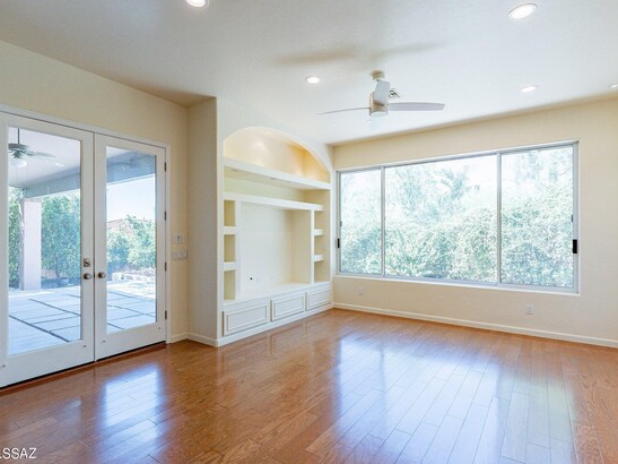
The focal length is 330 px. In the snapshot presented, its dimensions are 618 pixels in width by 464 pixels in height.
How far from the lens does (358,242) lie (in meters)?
6.14

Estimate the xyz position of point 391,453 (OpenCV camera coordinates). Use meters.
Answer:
(0.52, 1.39, 2.09)

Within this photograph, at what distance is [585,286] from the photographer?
424 cm

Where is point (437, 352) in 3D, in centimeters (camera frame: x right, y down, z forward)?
(150, 141, 390)

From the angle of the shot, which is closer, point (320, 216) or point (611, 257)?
point (611, 257)

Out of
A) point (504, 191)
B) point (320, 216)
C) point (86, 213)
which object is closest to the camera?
point (86, 213)

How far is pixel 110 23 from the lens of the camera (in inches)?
100

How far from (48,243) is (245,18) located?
8.99ft

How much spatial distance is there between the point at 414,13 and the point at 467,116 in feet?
8.60

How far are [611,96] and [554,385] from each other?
3.45 metres

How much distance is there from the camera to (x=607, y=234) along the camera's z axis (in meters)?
4.13

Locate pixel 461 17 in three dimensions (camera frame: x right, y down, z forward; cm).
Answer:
(116, -163, 257)

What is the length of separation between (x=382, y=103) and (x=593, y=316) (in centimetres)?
373

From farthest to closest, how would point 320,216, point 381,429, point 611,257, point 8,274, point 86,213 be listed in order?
point 320,216 > point 611,257 > point 86,213 > point 8,274 > point 381,429

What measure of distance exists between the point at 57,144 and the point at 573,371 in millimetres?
5596

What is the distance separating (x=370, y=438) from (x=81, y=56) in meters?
4.03

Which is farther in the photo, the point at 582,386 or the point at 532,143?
the point at 532,143

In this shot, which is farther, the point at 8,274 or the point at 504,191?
the point at 504,191

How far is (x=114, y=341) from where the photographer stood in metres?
3.63

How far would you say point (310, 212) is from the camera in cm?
590

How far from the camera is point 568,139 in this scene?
4.35 meters

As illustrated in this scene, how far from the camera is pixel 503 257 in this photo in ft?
15.9

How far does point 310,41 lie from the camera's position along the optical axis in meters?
2.87
